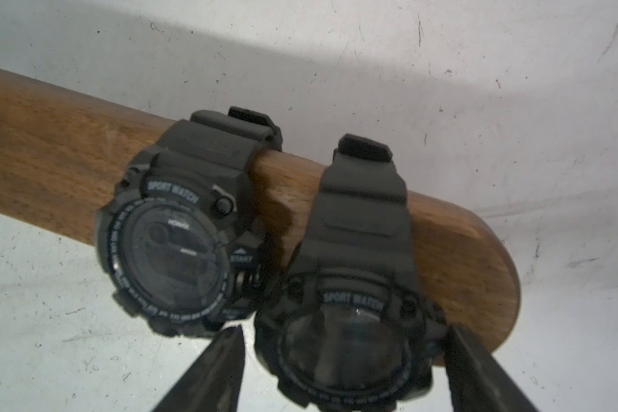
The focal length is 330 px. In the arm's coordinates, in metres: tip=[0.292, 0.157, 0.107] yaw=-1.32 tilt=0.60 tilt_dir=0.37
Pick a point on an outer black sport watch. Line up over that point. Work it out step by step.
Outer black sport watch: pixel (358, 220)
Going straight down, the gripper lands at: (344, 345)
Error right in the image ~ 0.004 m
Error up in the image ~ 0.034 m
Image right, in the arm's axes = (cos(yaw), sin(yaw)) = (cos(-1.32), sin(-1.32)) = (0.248, -0.969)
Image up, in the arm's axes = (-sin(yaw), cos(yaw)) = (0.969, 0.248)
Move = error right * image right + error up * image up = 0.004 * (0.248, -0.969) + 0.034 * (0.969, 0.248) = (0.034, 0.005) m
Target = tip + move = (0.292, 0.157) + (0.034, 0.005) = (0.326, 0.162) m
Length of the move = sqrt(0.034**2 + 0.005**2) = 0.034 m
Lined up already (within 0.02 m)? 0.034 >= 0.02, so no
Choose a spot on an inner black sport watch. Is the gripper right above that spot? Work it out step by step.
Inner black sport watch: pixel (175, 251)
Going straight down, the gripper lands at: (344, 345)
Error right in the image ~ -0.051 m
Error up in the image ~ 0.024 m
Image right, in the arm's axes = (cos(yaw), sin(yaw)) = (cos(-1.32), sin(-1.32)) = (0.248, -0.969)
Image up, in the arm's axes = (-sin(yaw), cos(yaw)) = (0.969, 0.248)
Move = error right * image right + error up * image up = -0.051 * (0.248, -0.969) + 0.024 * (0.969, 0.248) = (0.011, 0.055) m
Target = tip + move = (0.292, 0.157) + (0.011, 0.055) = (0.303, 0.212) m
Length of the move = sqrt(0.011**2 + 0.055**2) = 0.056 m
Lined up (within 0.02 m)? 0.056 >= 0.02, so no
